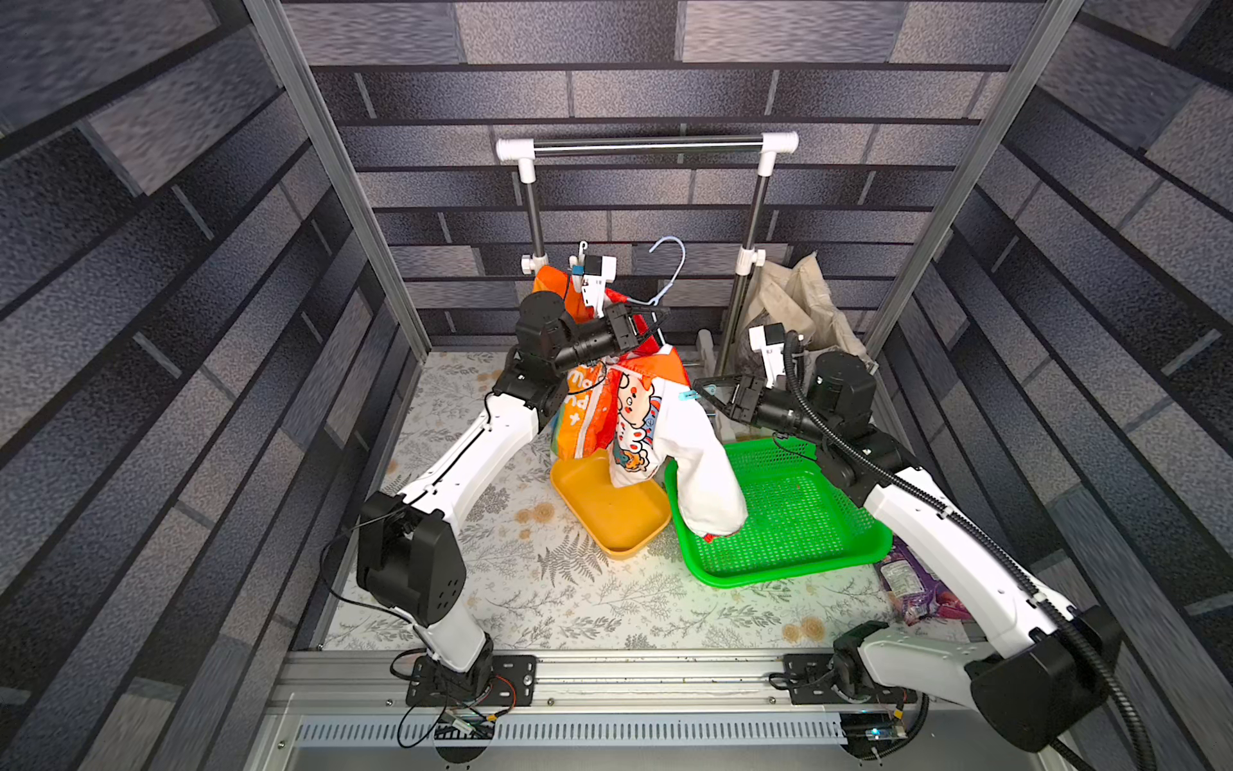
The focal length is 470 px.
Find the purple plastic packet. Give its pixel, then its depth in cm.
(919, 598), 79.9 cm
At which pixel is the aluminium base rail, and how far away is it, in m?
(718, 711), 0.732 m
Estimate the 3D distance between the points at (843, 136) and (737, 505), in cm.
71.2
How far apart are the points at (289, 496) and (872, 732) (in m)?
1.001
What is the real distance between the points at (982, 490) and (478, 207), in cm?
113.2
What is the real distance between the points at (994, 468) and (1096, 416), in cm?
21.0
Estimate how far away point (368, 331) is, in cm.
101.5
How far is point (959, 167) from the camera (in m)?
0.897
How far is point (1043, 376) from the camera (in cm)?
74.5
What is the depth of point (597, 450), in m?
0.931
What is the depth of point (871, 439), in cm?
55.3
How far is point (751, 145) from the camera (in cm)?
67.9
